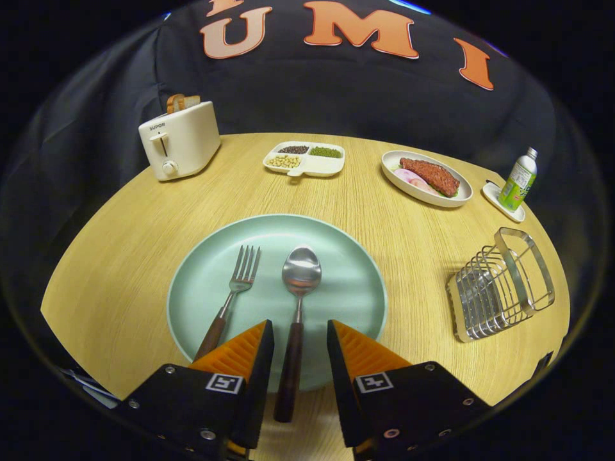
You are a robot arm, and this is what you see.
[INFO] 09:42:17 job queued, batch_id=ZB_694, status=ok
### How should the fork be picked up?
Grip it by its dark handle and lift it gently, keeping the prongs clear of other things.

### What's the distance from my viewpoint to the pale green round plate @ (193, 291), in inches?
7.2

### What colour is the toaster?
Creamy white

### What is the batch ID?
ZB_694

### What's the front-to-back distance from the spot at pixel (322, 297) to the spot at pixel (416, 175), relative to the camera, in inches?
6.7

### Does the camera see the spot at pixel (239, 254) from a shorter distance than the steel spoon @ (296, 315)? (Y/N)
N

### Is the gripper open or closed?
Open

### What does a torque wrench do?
It tightens a bolt or nut to a chosen torque so it is neither too loose nor too tight.

